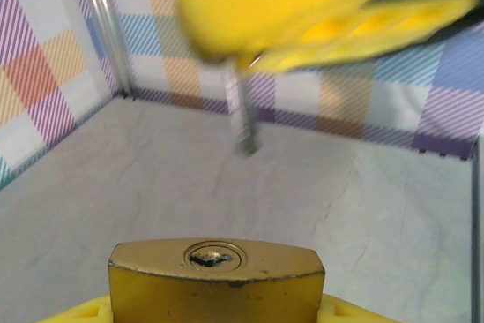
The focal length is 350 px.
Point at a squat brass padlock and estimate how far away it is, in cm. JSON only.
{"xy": [215, 317], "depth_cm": 7.1}
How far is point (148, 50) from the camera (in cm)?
77.7
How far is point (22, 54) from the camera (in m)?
0.623
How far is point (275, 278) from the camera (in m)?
0.070
